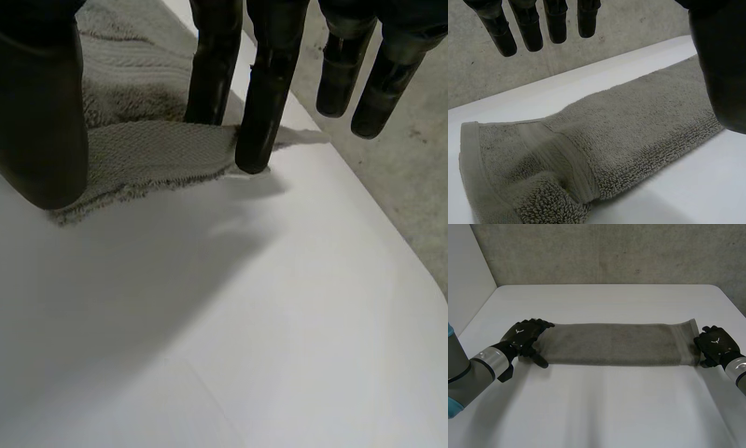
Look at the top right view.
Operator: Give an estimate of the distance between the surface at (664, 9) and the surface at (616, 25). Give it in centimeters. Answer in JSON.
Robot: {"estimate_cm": 26.5}
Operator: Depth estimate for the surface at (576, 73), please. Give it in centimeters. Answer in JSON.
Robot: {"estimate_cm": 65.8}
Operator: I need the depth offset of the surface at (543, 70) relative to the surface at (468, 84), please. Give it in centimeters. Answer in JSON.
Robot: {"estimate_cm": 10.1}
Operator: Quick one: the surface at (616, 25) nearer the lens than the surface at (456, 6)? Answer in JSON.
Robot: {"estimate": false}
